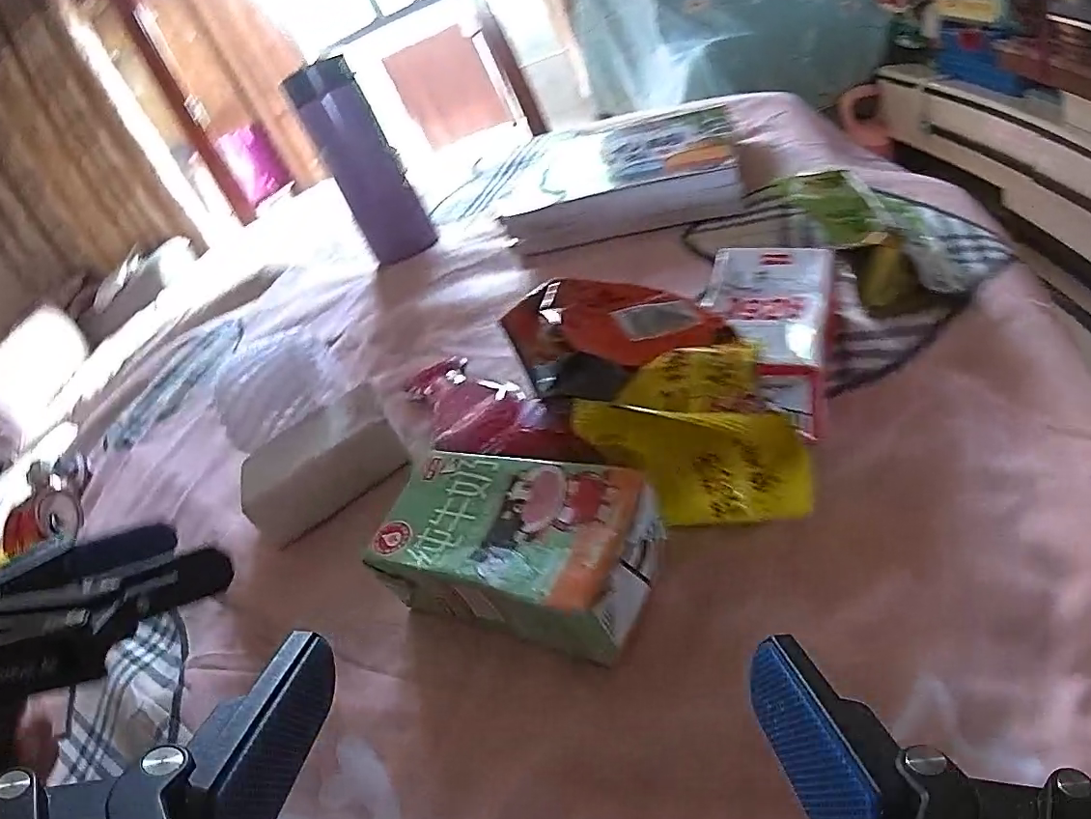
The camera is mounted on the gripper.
[request] How wide must the gripper open to fit around the small green box near column 549, row 552?
[reply] 2.0 in
[request] Check the length of the yellow snack bag near column 715, row 469.
[reply] 2.3 in
[request] Farther one, the yellow snack bag near column 715, row 469 or the red-and-white box near column 774, row 295?
[reply] The red-and-white box
